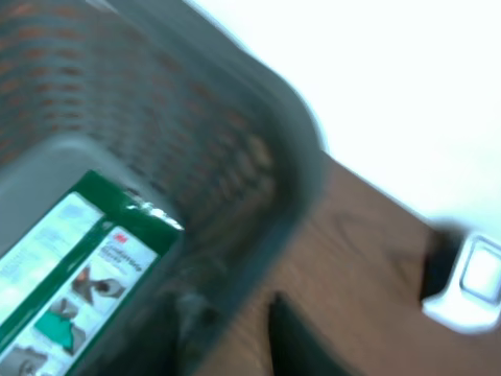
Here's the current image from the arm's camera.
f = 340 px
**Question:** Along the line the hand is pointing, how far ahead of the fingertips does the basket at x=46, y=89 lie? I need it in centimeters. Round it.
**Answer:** Around 31 centimeters

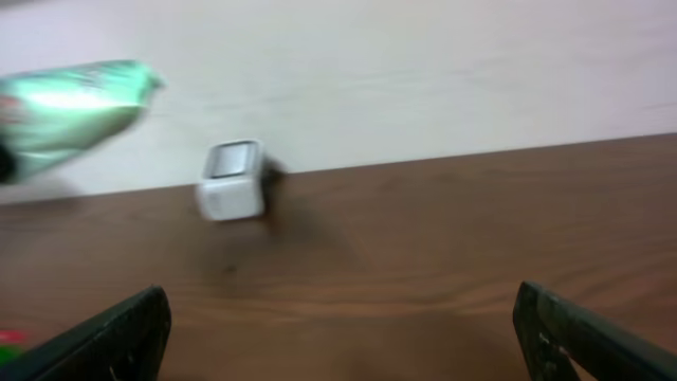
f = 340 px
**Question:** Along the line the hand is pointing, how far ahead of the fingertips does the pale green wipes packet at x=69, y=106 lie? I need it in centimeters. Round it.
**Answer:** Around 11 centimeters

